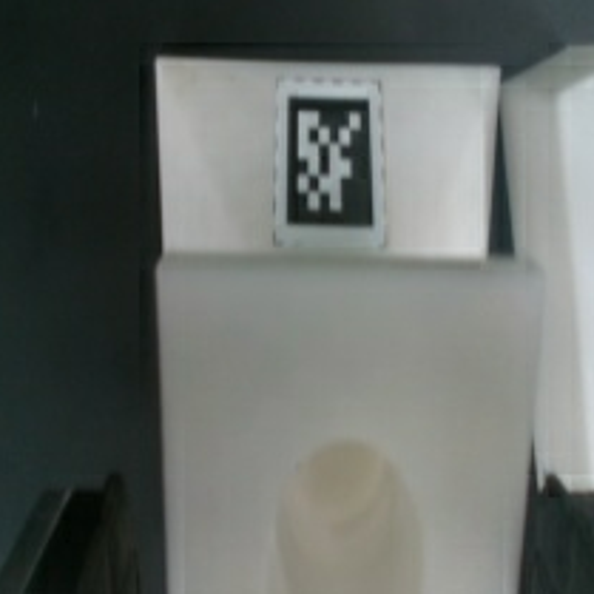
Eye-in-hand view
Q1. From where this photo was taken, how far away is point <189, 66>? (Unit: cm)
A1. Roughly 11.1 cm from the viewpoint.

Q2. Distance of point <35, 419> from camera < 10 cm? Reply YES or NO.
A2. NO

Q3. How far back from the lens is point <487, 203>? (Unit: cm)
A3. 11.2 cm or so.

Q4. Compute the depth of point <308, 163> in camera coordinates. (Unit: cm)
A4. Approximately 10.7 cm.

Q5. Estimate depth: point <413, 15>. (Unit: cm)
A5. Around 12.0 cm.

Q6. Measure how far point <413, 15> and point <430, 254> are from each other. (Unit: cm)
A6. Roughly 3.8 cm.

